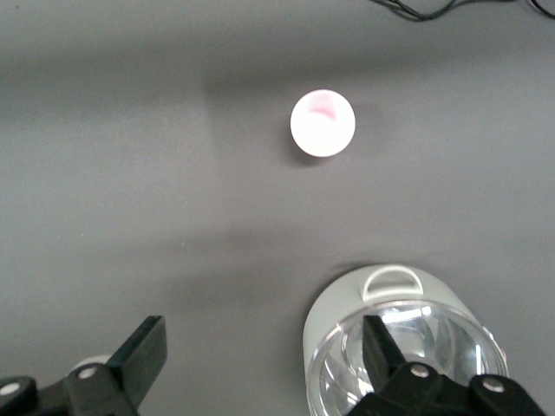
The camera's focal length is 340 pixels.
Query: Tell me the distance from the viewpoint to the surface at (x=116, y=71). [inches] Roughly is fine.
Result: The camera is 19 in from the surface at (x=116, y=71).
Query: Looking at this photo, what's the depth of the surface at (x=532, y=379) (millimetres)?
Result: Somewhere near 529 mm.
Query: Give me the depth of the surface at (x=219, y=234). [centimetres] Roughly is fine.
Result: Looks like 52 cm.
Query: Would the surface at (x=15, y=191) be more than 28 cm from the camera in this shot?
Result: Yep
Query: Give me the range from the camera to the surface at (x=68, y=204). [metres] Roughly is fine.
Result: The camera is 0.52 m from the surface at (x=68, y=204).
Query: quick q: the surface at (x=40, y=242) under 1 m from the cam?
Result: Yep
